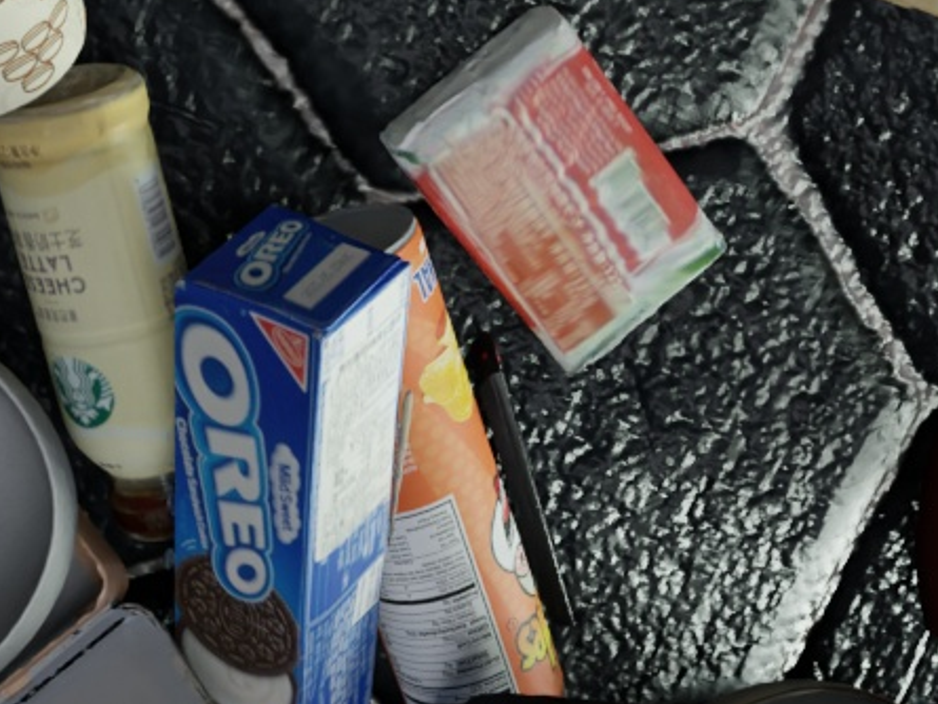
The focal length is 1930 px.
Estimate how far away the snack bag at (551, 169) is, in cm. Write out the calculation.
Edges: (455, 68), (654, 314)
Physical size ≈ 11.4 cm
Size in pixels = √((654 − 455)² + (314 − 68)²) = 316 px
Depth = focal length × physical size ÷ size in pixels = 1930 × 11.4 ÷ 316 = 69.6 cm
